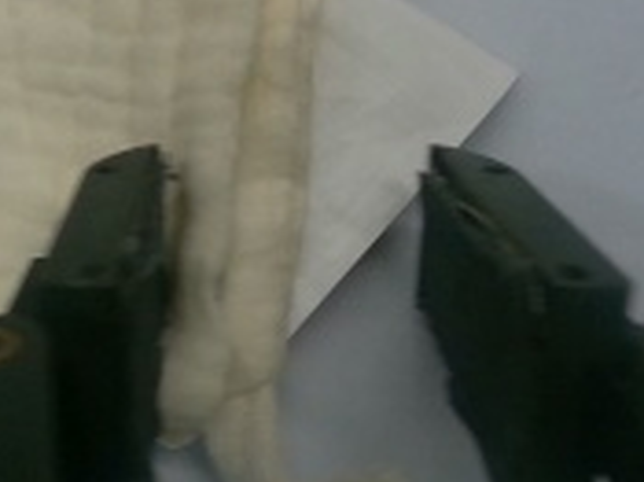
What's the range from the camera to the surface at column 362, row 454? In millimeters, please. Approximately 124 mm
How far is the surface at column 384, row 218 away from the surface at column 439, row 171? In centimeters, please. Approximately 1.4 cm
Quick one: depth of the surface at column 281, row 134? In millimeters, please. Approximately 100 mm
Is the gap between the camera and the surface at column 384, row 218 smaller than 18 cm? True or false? True
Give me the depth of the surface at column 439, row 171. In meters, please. Approximately 0.098 m
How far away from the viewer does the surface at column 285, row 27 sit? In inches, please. Approximately 4.1 in
